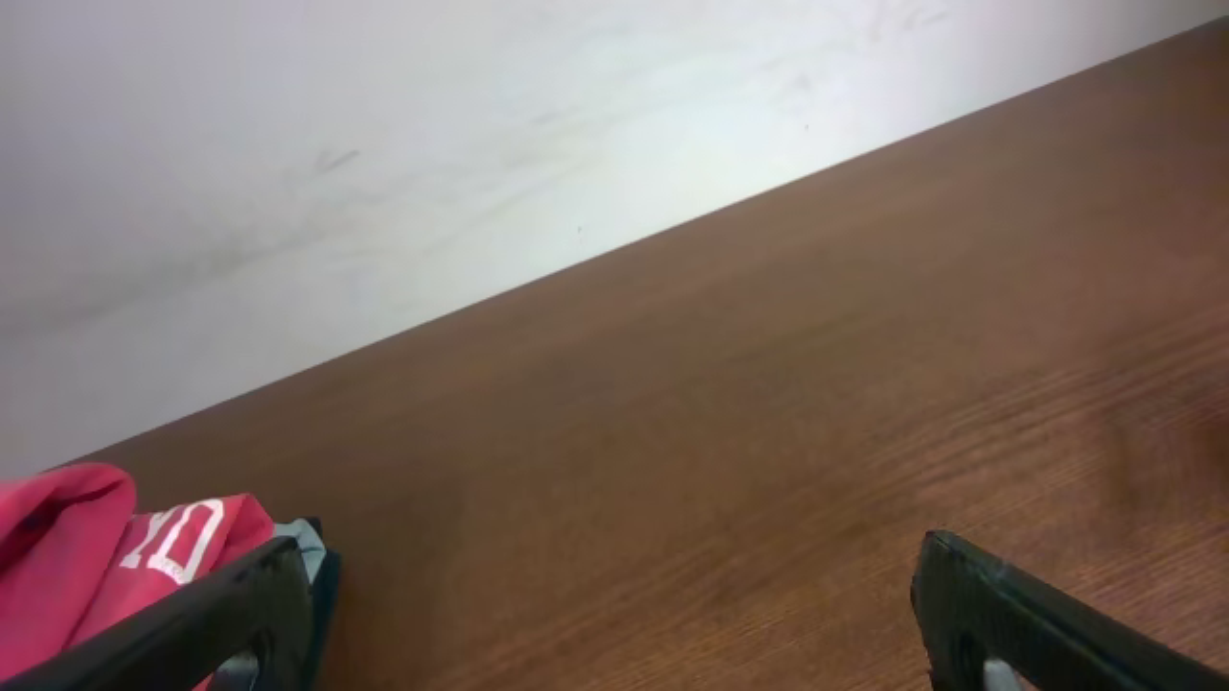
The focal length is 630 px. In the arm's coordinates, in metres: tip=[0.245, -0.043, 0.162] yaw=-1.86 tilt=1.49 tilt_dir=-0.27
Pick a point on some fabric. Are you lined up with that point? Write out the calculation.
Fabric: pixel (96, 559)
Spot straight below the gripper: below the image
Offset right in the image ≈ -0.211 m
Offset up in the image ≈ 0.089 m
Image right, in the arm's axes = (cos(yaw), sin(yaw)) = (cos(-1.86), sin(-1.86)) = (-0.285, -0.958)
Image up, in the arm's axes = (-sin(yaw), cos(yaw)) = (0.958, -0.285)
Move = offset right × image right + offset up × image up = -0.211 × (-0.285, -0.958) + 0.089 × (0.958, -0.285) = (0.145, 0.177) m
Goal = tip + move = (0.245, -0.043) + (0.145, 0.177) = (0.390, 0.134) m
Length of the move = √(0.145² + 0.177²) = 0.229 m
Lined up (within 0.02 m)? 0.229 ≥ 0.02, so no
